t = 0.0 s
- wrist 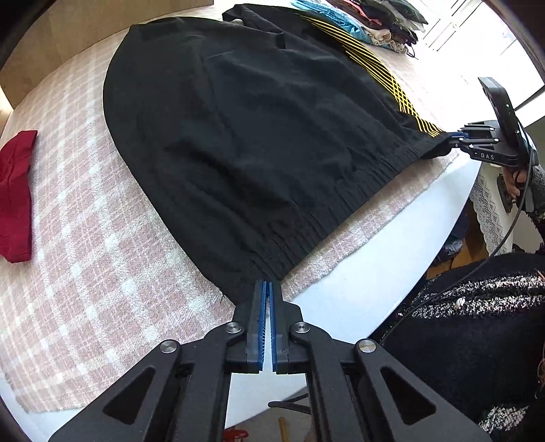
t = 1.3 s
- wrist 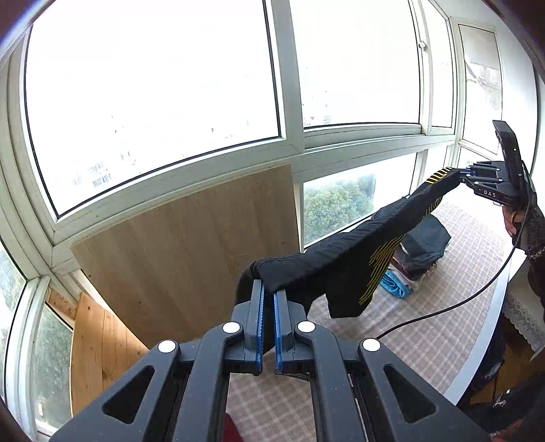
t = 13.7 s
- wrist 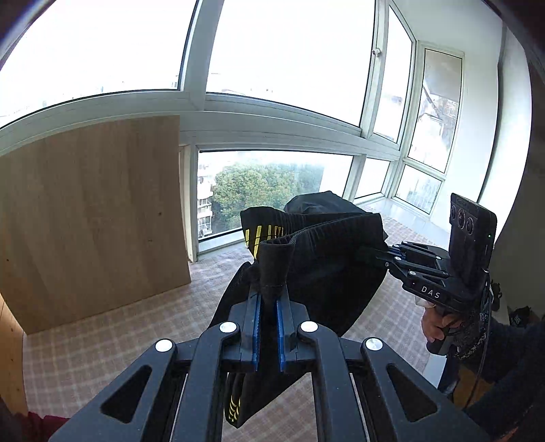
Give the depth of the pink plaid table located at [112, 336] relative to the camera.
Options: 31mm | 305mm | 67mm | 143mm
305mm

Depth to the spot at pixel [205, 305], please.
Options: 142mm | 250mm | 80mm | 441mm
441mm

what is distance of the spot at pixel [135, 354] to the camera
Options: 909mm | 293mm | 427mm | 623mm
293mm

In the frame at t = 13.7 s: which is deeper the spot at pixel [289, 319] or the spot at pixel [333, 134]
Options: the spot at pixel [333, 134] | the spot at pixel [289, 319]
the spot at pixel [333, 134]

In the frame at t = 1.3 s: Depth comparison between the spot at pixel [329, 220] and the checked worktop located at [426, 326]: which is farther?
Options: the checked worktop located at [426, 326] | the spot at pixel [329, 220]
the spot at pixel [329, 220]

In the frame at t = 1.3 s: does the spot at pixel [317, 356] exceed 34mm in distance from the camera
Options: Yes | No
Yes

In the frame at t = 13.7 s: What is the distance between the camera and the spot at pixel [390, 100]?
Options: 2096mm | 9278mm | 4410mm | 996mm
996mm

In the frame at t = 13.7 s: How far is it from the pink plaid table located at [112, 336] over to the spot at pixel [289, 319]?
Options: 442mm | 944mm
442mm

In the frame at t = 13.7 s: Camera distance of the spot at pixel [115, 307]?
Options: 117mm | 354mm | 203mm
354mm

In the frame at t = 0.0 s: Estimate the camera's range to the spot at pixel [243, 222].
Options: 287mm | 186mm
186mm

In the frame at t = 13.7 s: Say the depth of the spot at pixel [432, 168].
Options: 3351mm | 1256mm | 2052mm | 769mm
1256mm

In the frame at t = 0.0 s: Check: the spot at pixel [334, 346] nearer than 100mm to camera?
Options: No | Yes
Yes

